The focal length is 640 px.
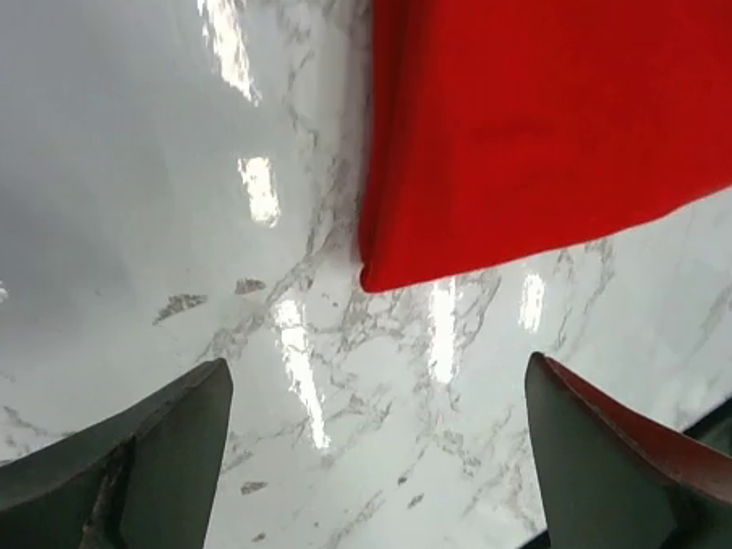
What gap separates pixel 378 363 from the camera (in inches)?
9.19

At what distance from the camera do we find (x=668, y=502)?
74 millimetres

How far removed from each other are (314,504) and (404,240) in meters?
0.134

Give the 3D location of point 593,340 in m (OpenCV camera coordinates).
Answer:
(0.115, 0.034, 0.318)

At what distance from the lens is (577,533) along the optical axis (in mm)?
108

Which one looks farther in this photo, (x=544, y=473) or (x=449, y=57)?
(x=449, y=57)

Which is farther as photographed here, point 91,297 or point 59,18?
point 91,297

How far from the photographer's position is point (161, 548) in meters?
0.102

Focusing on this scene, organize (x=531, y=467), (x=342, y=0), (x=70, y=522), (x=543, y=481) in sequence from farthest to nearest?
1. (x=531, y=467)
2. (x=342, y=0)
3. (x=543, y=481)
4. (x=70, y=522)

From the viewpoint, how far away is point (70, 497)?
0.242 feet

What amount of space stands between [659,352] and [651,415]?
0.247 feet

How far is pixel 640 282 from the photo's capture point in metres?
0.311

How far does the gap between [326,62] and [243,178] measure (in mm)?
36

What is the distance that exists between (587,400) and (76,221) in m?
0.116

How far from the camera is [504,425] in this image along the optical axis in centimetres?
31.4

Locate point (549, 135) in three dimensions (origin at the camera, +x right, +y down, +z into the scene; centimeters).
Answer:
(5.5, -4.2, 19.1)

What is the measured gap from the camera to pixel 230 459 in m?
0.217

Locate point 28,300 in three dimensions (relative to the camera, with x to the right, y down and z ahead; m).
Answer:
(-0.079, 0.006, 0.150)

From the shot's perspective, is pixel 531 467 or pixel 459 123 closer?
pixel 459 123

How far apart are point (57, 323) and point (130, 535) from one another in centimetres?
8.3

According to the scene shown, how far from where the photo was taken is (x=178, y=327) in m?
0.177

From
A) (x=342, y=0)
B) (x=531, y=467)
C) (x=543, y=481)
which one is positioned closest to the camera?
(x=543, y=481)

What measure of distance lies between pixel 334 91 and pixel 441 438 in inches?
7.02
